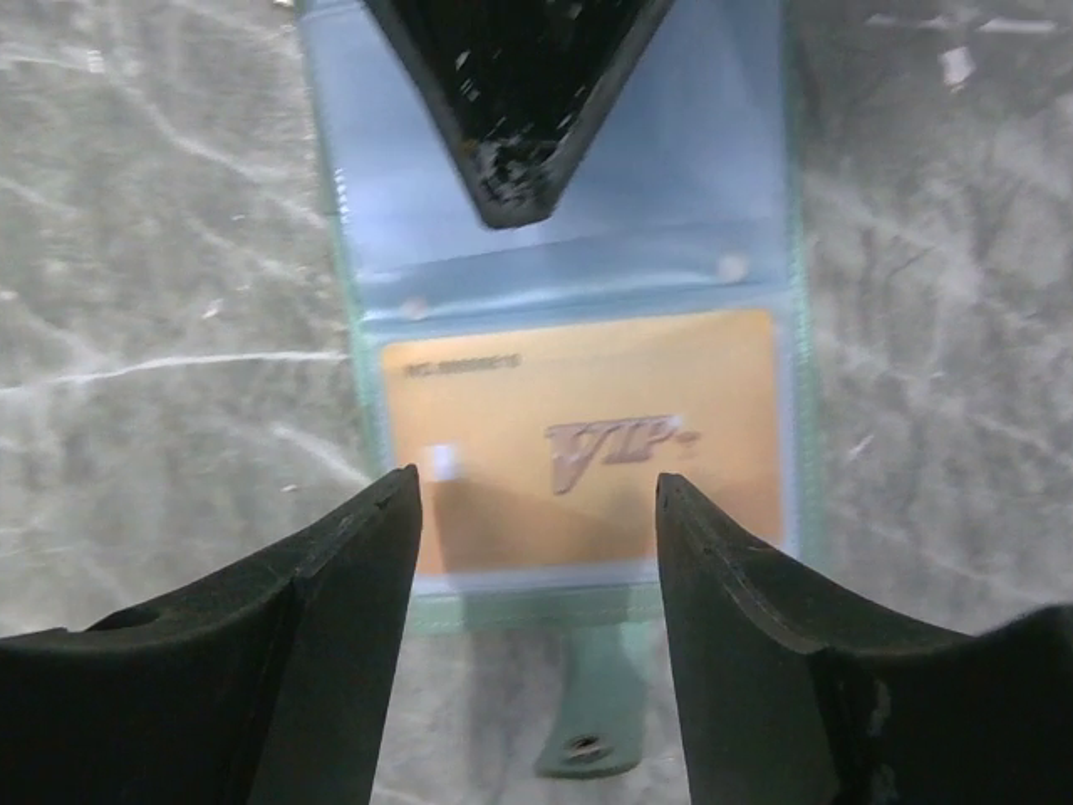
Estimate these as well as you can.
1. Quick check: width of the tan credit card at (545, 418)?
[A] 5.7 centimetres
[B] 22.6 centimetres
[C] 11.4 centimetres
A
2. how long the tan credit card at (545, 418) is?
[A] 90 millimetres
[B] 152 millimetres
A
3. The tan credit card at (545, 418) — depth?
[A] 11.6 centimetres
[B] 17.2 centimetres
B
